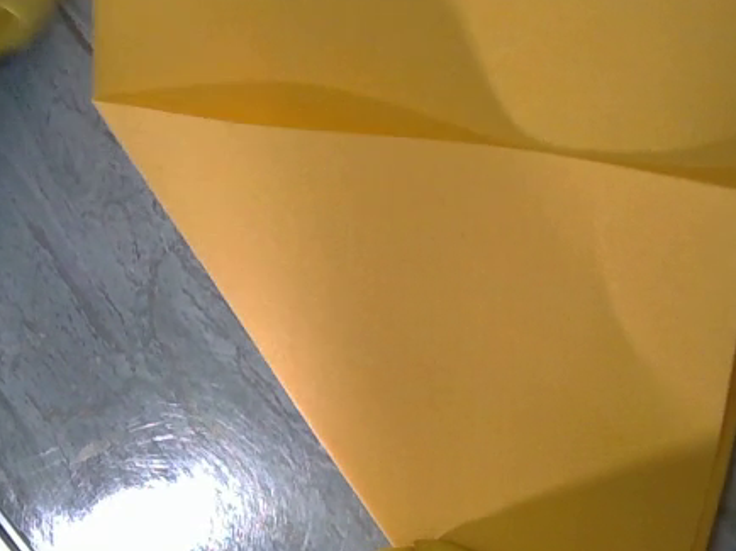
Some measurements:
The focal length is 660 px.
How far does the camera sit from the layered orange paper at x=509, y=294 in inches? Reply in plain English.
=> Somewhere near 2.8 inches.
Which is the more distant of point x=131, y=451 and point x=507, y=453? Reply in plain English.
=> It would be point x=131, y=451.
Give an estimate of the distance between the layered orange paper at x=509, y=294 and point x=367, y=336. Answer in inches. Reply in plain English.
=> Approximately 0.9 inches.
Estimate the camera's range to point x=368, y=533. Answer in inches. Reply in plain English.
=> Maybe 3.9 inches.
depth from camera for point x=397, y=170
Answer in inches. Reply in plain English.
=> About 3.1 inches from the camera.
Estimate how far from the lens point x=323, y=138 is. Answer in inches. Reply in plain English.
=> Maybe 3.4 inches.
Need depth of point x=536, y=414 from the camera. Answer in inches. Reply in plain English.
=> I'd say 2.8 inches.
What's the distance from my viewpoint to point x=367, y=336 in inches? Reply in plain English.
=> Looks like 3.5 inches.
